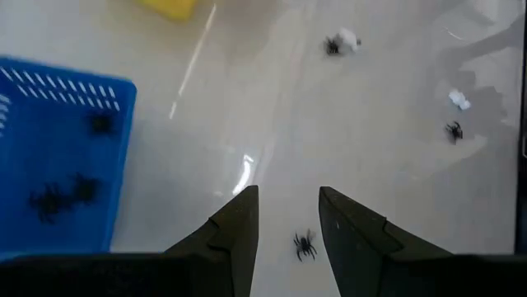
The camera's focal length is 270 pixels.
<question>If a grasp were aimed at the exact centre of this view, on which side of the blue basket located at 59,143 would the gripper close, left or right?</question>
<answer>right</answer>
<question>If the right side of the image is trimmed away right up to the gripper, is the black spider located at 50,202 removed?</question>
<answer>no</answer>
